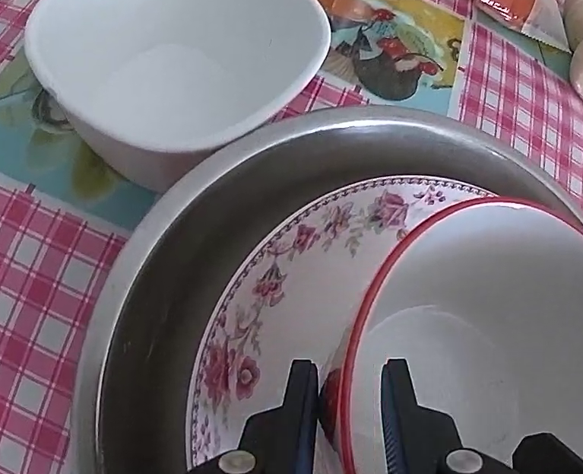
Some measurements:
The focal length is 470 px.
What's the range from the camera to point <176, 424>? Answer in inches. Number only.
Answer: 4.5
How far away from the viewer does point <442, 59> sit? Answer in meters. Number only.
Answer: 0.278
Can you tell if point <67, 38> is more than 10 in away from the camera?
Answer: no
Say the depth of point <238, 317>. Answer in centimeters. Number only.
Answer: 13.5
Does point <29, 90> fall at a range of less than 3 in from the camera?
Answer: no
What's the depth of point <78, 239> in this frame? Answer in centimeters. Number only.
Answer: 18.3
